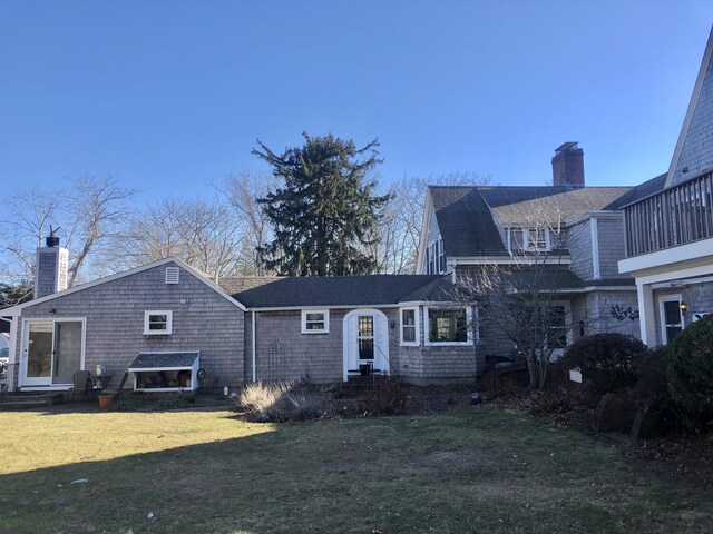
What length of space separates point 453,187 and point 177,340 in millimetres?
13631

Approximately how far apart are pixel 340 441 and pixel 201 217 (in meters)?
30.4

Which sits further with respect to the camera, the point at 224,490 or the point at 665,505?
the point at 224,490

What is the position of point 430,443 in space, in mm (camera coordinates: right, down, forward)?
(1212, 2889, 8383)

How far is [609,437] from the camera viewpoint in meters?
7.72

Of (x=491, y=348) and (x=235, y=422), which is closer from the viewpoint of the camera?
(x=235, y=422)

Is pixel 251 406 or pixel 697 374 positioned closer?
pixel 697 374

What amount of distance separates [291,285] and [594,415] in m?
12.7

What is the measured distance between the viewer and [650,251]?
10.1 meters

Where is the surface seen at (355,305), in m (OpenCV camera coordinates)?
(-0.02, 1.35, 18.00)

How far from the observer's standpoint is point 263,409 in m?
11.5

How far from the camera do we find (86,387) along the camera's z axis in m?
16.4

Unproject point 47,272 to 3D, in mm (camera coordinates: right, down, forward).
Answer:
(-11059, 179, 18328)

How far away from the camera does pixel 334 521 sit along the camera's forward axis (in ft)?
16.3

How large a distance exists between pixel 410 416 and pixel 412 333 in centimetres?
617

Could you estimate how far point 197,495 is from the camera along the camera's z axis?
601 centimetres

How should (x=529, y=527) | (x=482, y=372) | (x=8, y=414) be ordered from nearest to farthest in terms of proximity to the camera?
1. (x=529, y=527)
2. (x=8, y=414)
3. (x=482, y=372)

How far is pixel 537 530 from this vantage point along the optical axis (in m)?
4.57

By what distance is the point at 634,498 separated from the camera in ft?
17.0

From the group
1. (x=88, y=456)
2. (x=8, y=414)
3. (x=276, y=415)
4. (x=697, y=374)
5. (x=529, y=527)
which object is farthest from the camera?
(x=8, y=414)

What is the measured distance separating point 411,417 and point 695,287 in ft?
23.6

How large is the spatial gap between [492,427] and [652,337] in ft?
12.9

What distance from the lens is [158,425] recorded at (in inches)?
452
